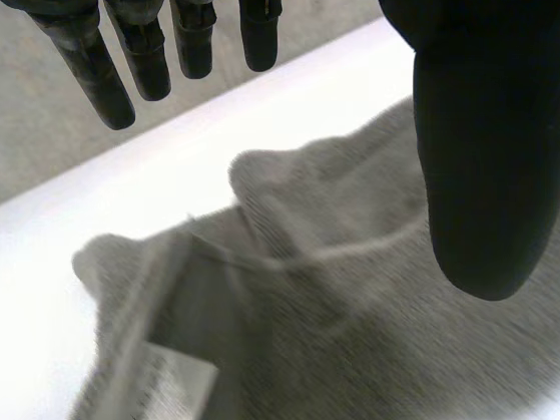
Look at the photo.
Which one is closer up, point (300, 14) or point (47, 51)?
point (47, 51)
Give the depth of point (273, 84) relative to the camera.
around 69.1 centimeters
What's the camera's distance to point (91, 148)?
around 69.7 centimeters
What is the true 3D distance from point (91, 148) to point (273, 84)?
around 34.4 centimeters
